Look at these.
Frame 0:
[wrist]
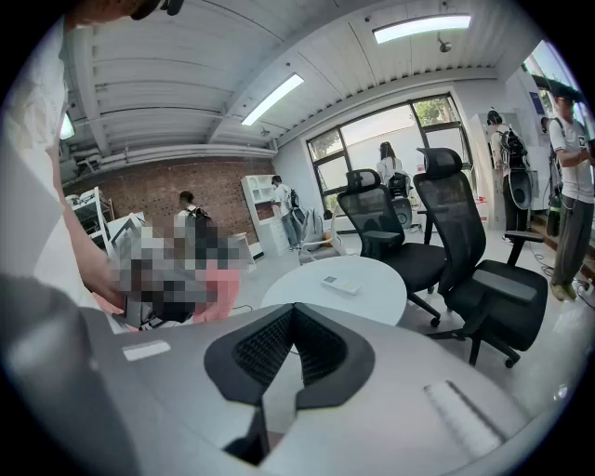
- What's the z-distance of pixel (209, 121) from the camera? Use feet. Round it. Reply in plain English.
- The range from the camera to pixel (209, 121) is 6 feet.
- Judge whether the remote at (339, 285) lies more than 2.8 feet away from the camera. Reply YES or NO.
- NO.
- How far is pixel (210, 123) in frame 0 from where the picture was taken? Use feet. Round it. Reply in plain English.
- Pixel (210, 123) in frame 0 has a depth from the camera of 6 feet.
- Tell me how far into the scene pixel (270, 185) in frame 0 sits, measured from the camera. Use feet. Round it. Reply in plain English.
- As far as I can tell, pixel (270, 185) in frame 0 is 12 feet from the camera.
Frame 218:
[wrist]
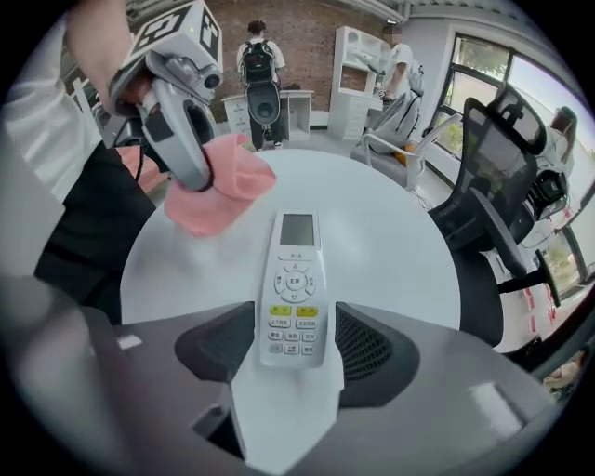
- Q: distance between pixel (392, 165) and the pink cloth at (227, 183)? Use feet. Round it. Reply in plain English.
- The estimated distance from the pink cloth at (227, 183) to pixel (392, 165) is 3 feet.
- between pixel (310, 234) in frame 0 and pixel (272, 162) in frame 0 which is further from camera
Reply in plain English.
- Comparing pixel (310, 234) in frame 0 with pixel (272, 162) in frame 0, the object at greater depth is pixel (272, 162) in frame 0.
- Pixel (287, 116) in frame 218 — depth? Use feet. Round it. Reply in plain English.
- Measured from the camera, pixel (287, 116) in frame 218 is 5 feet away.
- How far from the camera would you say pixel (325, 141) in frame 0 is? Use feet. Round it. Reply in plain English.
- Pixel (325, 141) in frame 0 appears at a camera distance of 11 feet.
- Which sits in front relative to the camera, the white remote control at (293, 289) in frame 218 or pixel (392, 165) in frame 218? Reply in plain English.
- In the comparison between the white remote control at (293, 289) in frame 218 and pixel (392, 165) in frame 218, the closer to the camera is the white remote control at (293, 289) in frame 218.
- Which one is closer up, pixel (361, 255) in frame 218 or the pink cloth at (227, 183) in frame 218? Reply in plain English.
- For pixel (361, 255) in frame 218 versus the pink cloth at (227, 183) in frame 218, closer to the camera is the pink cloth at (227, 183) in frame 218.
